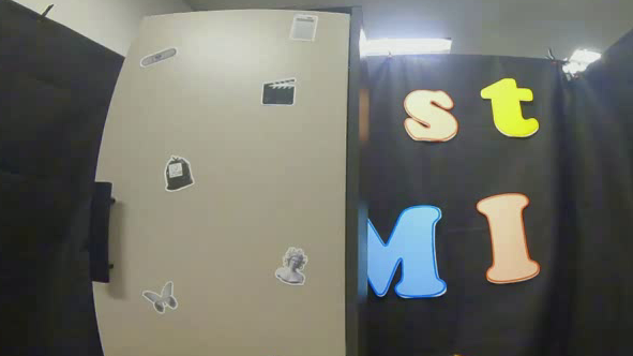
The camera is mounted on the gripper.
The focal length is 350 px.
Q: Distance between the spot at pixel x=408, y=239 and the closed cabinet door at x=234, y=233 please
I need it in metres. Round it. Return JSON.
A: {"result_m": 0.62}
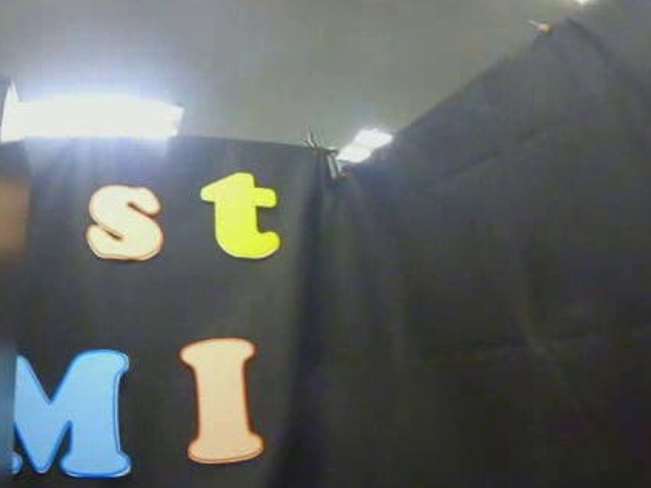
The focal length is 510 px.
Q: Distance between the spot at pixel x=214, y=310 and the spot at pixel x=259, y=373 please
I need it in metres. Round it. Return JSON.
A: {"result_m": 0.18}
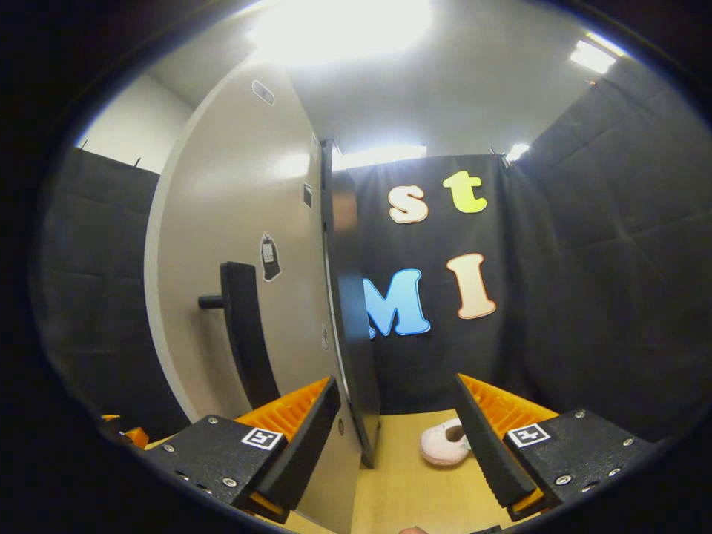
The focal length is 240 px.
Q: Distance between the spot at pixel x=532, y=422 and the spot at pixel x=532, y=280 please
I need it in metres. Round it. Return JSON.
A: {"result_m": 0.87}
